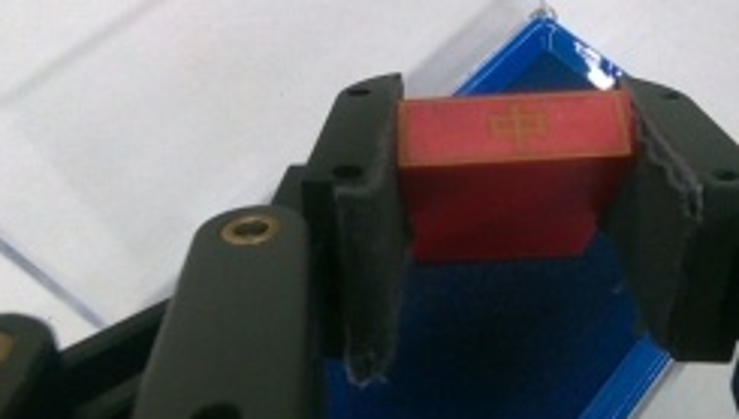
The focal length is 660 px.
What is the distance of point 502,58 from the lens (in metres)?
0.172

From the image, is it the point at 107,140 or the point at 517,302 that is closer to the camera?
the point at 517,302

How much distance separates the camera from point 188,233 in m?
0.177

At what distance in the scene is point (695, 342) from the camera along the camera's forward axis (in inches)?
3.13

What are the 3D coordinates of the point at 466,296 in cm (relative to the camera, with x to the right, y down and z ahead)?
(2.2, 2.0, 14.9)

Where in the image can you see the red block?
(514, 173)

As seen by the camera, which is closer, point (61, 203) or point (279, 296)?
point (279, 296)

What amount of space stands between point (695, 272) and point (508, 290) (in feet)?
0.251

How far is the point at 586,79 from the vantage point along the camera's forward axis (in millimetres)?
171

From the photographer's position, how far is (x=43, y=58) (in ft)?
0.666

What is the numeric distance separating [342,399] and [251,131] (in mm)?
82

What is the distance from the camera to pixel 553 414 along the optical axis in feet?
0.447

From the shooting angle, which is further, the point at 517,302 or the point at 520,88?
the point at 520,88

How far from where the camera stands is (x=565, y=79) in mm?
172

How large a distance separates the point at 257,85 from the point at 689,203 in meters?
0.145

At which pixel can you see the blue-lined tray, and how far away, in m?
(487, 387), 0.140 m

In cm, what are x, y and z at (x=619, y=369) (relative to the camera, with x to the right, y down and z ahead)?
(5.5, 3.5, 13.9)

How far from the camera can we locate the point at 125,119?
0.632ft

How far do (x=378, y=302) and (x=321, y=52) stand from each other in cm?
13.2
